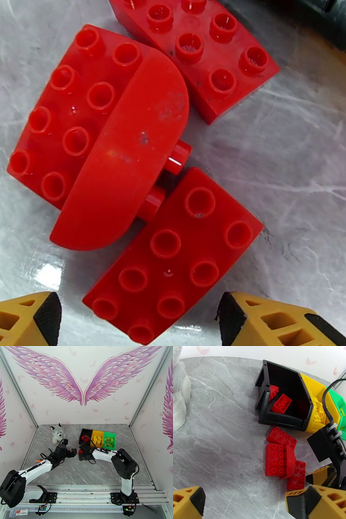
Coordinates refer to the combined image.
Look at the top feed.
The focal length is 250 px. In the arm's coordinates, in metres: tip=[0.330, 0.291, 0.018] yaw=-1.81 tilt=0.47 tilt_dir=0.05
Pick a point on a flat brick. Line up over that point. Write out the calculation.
Flat brick: pixel (54, 130)
Spot straight below the gripper: (142, 306)
Error right in the picture ≈ -0.027 m
Error up in the picture ≈ 0.067 m
Picture right, in the arm's axes = (cos(yaw), sin(yaw)) = (cos(-1.81), sin(-1.81)) = (-0.237, -0.972)
Picture up, in the arm's axes = (-sin(yaw), cos(yaw)) = (0.972, -0.237)
Move = error right · picture right + error up · picture up = -0.027 · (-0.237, -0.972) + 0.067 · (0.972, -0.237) = (0.072, 0.010) m
New position = tip + move = (0.330, 0.291) + (0.072, 0.010) = (0.402, 0.301) m
Distance to move = √(0.072² + 0.010²) = 0.073 m
Already lined up (within 0.02 m)? 0.073 ≥ 0.02, so no
